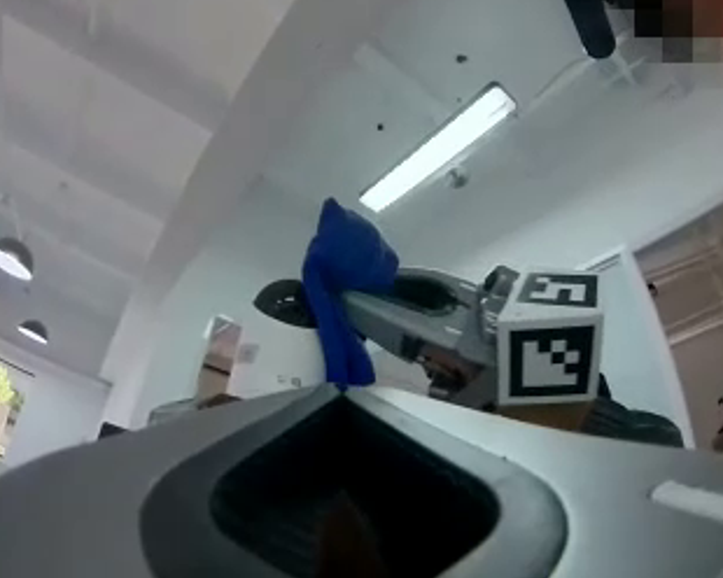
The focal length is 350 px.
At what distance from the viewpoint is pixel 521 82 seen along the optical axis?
2.272 meters

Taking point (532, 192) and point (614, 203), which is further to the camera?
point (532, 192)

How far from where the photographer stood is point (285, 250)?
3456mm

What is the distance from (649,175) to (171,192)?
4273 mm

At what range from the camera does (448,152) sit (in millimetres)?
1964

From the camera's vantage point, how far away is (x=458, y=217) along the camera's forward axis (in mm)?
3237

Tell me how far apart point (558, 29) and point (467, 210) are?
5.631ft

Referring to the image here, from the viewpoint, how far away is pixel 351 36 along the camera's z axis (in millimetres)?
739

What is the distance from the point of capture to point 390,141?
2.862 m

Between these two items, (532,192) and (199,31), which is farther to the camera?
(532,192)

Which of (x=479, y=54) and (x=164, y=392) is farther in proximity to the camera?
(x=164, y=392)

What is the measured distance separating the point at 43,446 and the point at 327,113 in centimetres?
639.7

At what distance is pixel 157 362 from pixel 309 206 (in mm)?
2141

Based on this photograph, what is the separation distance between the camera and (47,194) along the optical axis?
325.0 centimetres

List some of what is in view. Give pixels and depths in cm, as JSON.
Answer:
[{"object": "blue cloth", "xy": [337, 285], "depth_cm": 29.0}]

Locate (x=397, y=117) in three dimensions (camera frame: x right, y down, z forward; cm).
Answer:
(31.2, -139.1, 264.1)

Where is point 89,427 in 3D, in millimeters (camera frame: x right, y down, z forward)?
(-4365, 2472, 4851)

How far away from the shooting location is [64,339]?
16.716 ft
